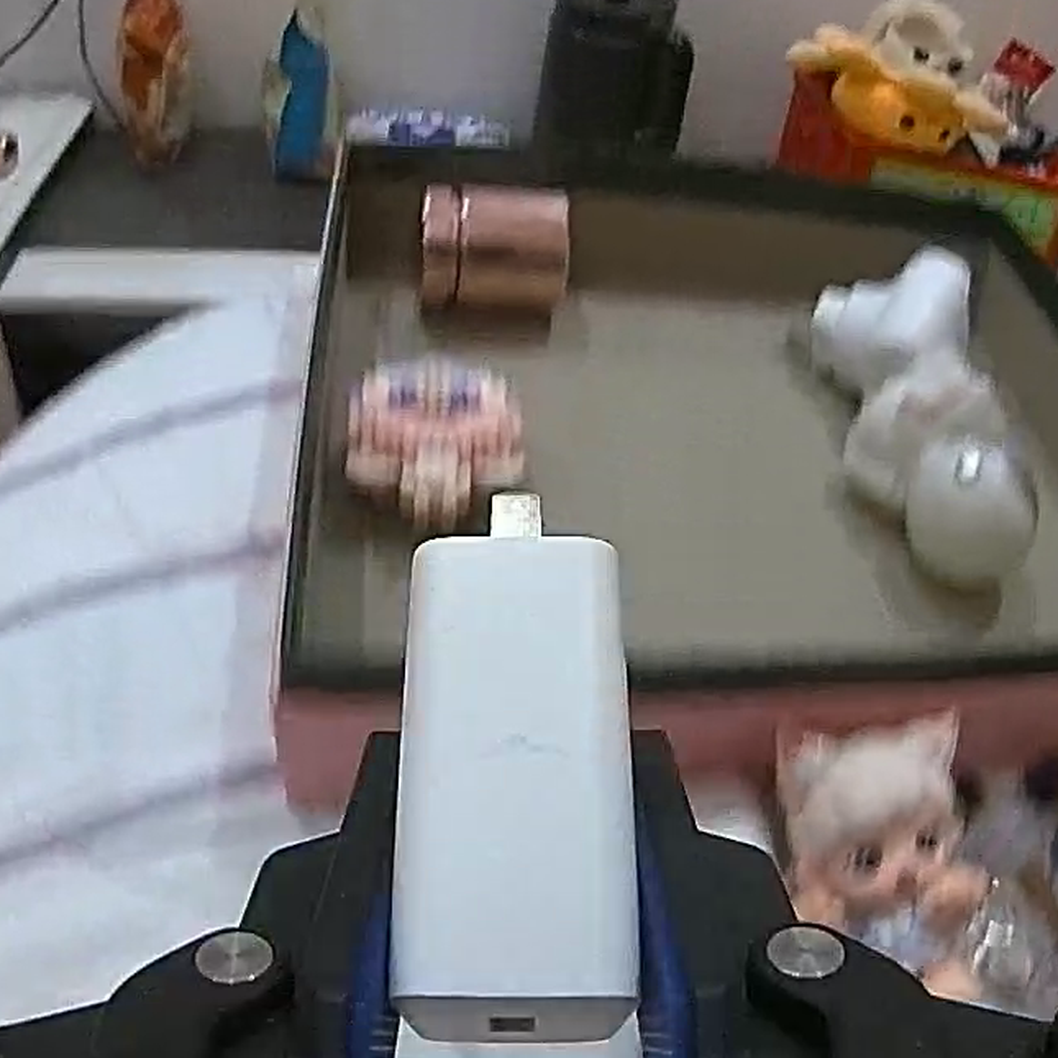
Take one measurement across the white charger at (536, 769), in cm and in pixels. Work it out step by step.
Physical span ≈ 2.2 cm
Endpoints: (399, 769), (630, 769)
Span in the image = 630 - 399 = 231 px
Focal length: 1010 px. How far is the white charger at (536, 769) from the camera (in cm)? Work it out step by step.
Distance from the camera = focal length × physical span / span in the image = 1010 × 2.2 / 231 = 9.6 cm
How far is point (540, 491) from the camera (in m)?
0.314
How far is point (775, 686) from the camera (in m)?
0.215
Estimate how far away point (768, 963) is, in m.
0.076
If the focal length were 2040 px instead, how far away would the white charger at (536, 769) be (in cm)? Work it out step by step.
Distance from the camera = focal length × physical span / span in the image = 2040 × 2.2 / 231 = 19.4 cm
